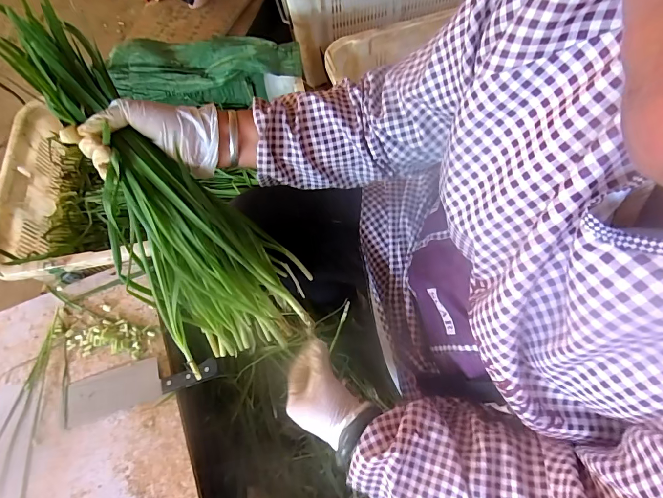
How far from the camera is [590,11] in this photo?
200 mm

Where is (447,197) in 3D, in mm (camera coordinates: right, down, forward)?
(99, -44, 314)

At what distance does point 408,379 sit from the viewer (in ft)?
1.66

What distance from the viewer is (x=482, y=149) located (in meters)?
0.28

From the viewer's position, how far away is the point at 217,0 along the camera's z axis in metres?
1.15

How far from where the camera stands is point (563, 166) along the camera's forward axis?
0.23m

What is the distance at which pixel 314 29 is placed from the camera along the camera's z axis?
109.3 centimetres

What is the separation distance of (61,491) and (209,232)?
50.3 centimetres

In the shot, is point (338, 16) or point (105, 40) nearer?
point (338, 16)

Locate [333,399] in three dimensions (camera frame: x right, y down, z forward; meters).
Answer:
(0.002, 0.166, 0.406)

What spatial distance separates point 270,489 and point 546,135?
75.8 centimetres

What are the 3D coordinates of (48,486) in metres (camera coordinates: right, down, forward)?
(-0.432, 0.361, 0.548)

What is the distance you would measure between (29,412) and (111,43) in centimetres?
141.4

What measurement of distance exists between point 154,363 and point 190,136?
42.2 centimetres

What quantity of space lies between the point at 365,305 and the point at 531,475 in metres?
0.51

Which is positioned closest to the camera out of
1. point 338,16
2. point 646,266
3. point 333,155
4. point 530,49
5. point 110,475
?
point 646,266

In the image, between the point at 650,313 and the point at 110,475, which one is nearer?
the point at 650,313

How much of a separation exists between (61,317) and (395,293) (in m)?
0.60

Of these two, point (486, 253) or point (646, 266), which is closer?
point (646, 266)

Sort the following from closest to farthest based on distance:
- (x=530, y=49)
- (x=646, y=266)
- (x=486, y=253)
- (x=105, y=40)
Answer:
(x=646, y=266) < (x=530, y=49) < (x=486, y=253) < (x=105, y=40)

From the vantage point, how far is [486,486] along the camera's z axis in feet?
1.07

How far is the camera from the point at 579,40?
21.1 cm

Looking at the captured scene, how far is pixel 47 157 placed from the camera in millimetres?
831
